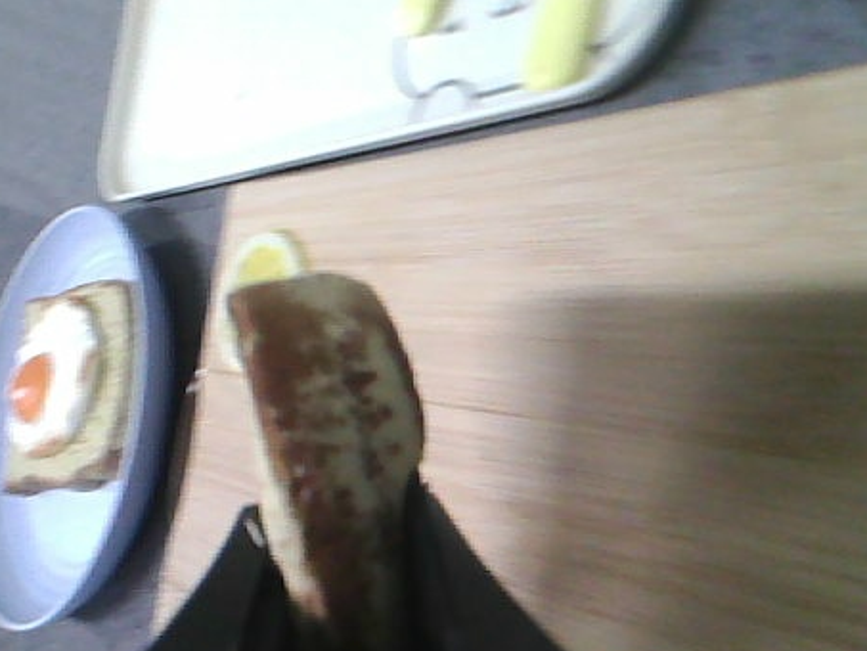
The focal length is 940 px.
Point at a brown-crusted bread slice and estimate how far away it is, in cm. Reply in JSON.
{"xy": [87, 460], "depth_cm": 45.1}
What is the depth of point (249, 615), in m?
0.085
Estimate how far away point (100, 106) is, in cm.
60.6
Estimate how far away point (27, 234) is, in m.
0.659
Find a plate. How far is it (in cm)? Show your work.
Position in the image: (44, 550)
Opposite edges: (43, 623), (92, 206)
Apparent size = √((92 − 43)² + (623 − 206)²) = 420 px
True size ≈ 21.2 cm
Depth = focal length × true size / apparent size = 940 × 21.2 / 420 = 47.4 cm
